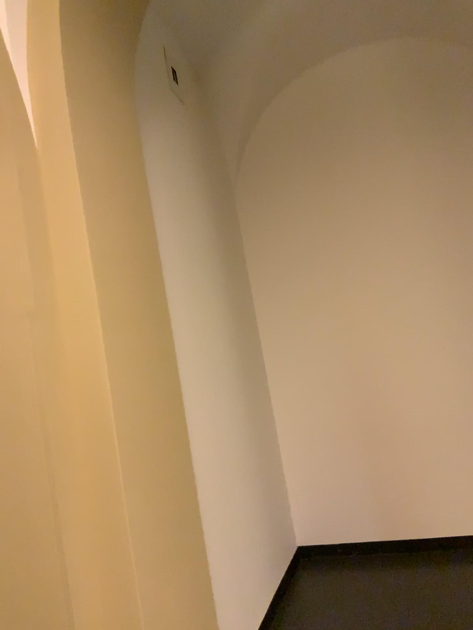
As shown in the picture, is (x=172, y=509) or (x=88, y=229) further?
(x=172, y=509)

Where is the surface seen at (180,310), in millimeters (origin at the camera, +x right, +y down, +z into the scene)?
(-278, 10, 2646)

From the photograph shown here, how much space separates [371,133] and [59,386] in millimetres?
3238

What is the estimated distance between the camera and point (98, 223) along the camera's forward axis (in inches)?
69.7

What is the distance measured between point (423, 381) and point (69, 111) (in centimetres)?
301

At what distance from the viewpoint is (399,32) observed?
3893 millimetres

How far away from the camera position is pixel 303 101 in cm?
414

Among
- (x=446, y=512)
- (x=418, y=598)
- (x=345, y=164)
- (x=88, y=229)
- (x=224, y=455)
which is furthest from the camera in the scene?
(x=345, y=164)

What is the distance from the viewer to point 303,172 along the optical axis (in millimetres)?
4121

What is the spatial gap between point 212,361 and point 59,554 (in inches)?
63.0

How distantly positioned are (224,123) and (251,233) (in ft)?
2.83

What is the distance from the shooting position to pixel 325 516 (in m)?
3.90

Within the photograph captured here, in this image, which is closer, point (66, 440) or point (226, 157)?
point (66, 440)

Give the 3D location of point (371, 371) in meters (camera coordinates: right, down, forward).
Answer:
(1.01, 0.47, 3.88)

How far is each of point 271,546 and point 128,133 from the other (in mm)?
2647

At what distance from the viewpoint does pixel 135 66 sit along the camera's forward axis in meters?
2.28

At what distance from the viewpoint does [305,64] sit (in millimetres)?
4109

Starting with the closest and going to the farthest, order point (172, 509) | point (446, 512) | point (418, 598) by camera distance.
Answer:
point (172, 509) → point (418, 598) → point (446, 512)

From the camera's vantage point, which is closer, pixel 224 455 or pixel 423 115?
pixel 224 455

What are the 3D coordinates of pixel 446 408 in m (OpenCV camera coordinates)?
(1.48, 0.71, 3.71)

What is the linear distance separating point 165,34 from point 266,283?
1861 mm

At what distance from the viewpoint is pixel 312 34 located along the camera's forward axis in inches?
152

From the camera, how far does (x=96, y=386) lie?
5.35 ft
